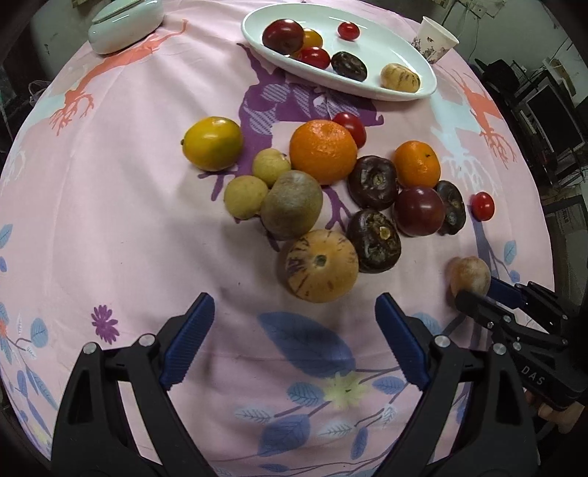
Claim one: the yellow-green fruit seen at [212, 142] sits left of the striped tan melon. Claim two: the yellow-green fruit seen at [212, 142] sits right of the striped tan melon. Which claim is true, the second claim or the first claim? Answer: the first claim
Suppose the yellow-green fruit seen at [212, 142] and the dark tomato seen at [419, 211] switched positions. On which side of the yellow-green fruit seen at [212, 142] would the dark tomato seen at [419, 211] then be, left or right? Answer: left
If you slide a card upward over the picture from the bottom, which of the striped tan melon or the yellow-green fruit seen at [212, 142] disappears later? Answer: the yellow-green fruit
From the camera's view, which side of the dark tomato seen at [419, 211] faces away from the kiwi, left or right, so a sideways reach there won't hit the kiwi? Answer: right
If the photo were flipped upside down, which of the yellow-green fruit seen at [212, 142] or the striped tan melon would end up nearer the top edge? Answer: the striped tan melon
